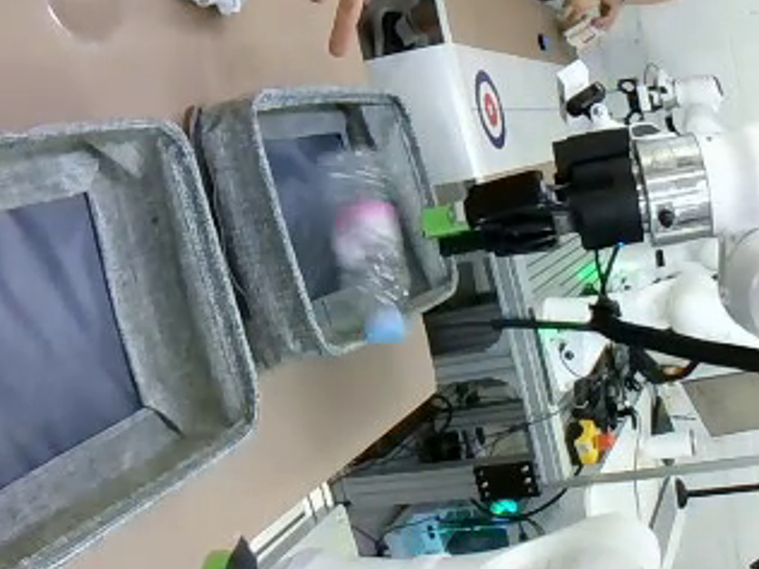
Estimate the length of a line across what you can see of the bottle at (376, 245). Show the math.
True size ≈ 6.7 cm
Edge pixels: (337, 252), (401, 241)
Size in pixels = √((401 - 337)² + (252 - 241)²) = 65 px
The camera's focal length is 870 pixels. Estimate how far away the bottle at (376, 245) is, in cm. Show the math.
Depth = focal length × true size / size in pixels = 870 × 6.7 / 65 = 89.7 cm
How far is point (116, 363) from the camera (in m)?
0.565
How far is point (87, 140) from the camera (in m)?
0.512
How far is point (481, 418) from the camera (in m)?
2.226
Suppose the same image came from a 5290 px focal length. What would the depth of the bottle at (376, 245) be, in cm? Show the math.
Depth = focal length × true size / size in pixels = 5290 × 6.7 / 65 = 545.3 cm
